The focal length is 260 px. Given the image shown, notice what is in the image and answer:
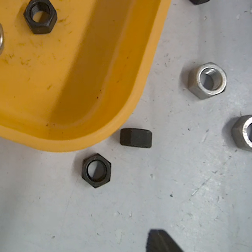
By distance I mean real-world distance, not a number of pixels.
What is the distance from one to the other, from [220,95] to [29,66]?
0.15 meters

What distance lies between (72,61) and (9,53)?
5.0cm

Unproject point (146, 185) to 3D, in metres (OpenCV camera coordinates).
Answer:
(0.012, 0.040, 0.211)

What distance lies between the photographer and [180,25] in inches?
8.86

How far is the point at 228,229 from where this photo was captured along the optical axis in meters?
0.23

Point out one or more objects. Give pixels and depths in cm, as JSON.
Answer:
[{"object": "yellow box", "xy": [113, 21], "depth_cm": 20.8}]

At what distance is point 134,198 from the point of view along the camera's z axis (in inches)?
8.20

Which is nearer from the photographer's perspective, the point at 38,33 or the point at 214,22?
the point at 38,33

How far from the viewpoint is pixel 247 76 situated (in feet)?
0.78

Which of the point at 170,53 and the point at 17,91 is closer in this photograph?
the point at 17,91

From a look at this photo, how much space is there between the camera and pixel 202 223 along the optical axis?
220 millimetres

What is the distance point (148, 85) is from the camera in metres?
0.22

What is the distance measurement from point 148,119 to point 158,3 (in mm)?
85

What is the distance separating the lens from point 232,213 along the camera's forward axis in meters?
0.23

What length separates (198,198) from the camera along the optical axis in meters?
0.22

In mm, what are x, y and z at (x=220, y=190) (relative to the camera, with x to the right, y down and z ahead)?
(64, 43, 225)

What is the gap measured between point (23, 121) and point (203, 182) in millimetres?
140
